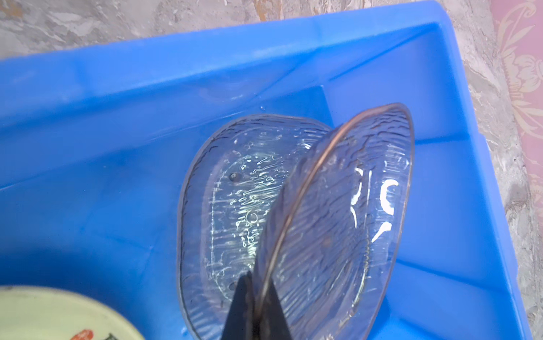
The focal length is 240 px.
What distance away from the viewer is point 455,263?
0.600ft

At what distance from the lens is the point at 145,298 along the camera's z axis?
5.47 inches

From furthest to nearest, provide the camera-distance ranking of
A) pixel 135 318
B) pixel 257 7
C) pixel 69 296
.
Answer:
pixel 257 7 > pixel 135 318 > pixel 69 296

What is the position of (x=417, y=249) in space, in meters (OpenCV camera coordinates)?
(0.112, 0.056, 0.201)

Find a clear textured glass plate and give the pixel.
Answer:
(345, 227)

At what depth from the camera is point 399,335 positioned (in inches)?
9.13

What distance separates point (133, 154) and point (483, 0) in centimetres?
58.1

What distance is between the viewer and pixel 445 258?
0.187 metres

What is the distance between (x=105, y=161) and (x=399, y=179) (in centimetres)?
17.8

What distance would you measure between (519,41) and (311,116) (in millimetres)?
522

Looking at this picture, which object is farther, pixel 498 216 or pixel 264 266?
pixel 498 216

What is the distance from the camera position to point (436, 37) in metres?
0.140

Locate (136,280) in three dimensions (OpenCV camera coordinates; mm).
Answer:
(-75, 57, 137)

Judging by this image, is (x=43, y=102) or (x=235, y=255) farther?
(x=235, y=255)

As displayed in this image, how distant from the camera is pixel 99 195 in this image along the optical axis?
0.417 ft

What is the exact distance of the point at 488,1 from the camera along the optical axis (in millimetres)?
467

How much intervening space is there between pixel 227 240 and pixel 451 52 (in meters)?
0.168

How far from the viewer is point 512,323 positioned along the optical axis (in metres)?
0.169
